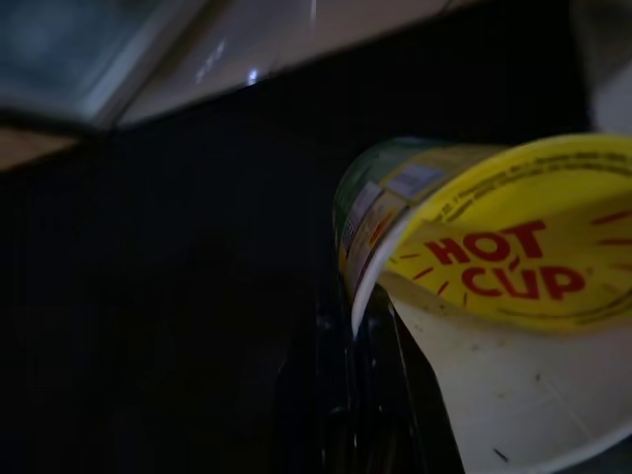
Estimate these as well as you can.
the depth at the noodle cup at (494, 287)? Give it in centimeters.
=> 12.6 cm
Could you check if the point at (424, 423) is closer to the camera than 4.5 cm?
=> nope
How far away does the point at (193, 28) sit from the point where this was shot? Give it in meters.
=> 0.543 m
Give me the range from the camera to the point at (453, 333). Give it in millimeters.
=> 138 mm
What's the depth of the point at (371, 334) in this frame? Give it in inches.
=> 3.0 in
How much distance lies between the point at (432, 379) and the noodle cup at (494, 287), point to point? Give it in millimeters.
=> 68 mm
